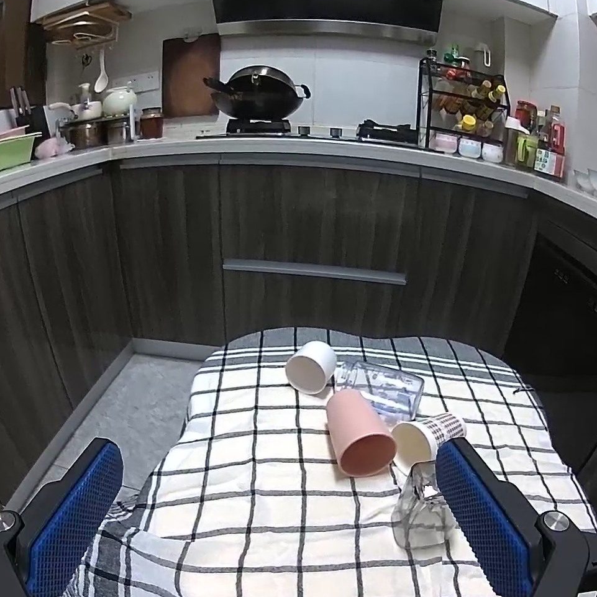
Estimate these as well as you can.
If the robot picked up the pink cup near (364, 448), which horizontal direction would it need to carry it to reach the cloth near (253, 579)?
Answer:
left
Using the pink cup near (364, 448) as the origin, is the cloth near (253, 579) up or down along the image's vertical axis?
Answer:
down
Is the pink cup near (364, 448) wider than what fits between fingers that open to 3 centimeters? Write 1 for yes and 0 for no.
Answer:
1
